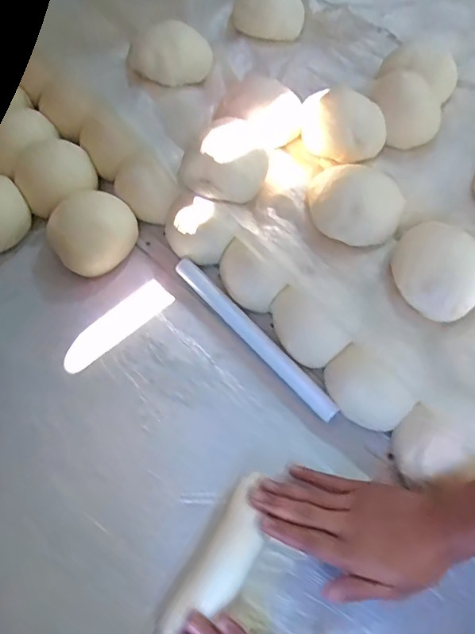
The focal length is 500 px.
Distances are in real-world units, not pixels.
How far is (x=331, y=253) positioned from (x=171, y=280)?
193mm

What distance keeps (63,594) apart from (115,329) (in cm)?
26.7

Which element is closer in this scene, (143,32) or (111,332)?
(111,332)

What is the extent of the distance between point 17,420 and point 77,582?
0.580 feet

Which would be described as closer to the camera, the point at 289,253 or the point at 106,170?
the point at 289,253

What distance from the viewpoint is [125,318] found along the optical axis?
1.899ft

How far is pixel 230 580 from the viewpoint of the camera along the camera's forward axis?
429mm

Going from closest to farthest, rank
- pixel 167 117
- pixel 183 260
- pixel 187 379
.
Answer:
pixel 187 379 < pixel 183 260 < pixel 167 117

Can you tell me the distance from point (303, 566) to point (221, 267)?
32.8 centimetres

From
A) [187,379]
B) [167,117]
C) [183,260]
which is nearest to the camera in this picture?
[187,379]

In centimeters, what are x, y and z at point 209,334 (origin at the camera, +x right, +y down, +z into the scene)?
(-3.3, 2.0, 57.5)

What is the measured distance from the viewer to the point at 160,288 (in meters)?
0.596

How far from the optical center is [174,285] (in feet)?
1.965

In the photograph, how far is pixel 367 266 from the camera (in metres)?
0.555

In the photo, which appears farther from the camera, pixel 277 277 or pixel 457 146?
pixel 457 146

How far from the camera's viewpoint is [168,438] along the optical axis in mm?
512

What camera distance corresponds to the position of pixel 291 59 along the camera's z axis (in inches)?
27.95

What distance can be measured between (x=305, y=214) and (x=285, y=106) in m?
0.169

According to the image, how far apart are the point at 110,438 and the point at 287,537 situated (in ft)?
0.666

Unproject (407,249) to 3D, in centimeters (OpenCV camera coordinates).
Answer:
(19.0, -7.5, 55.4)

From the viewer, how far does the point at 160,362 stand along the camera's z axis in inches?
21.89

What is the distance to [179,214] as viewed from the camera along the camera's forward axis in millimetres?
584

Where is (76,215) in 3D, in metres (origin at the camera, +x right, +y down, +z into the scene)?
(-0.193, -0.122, 0.597)
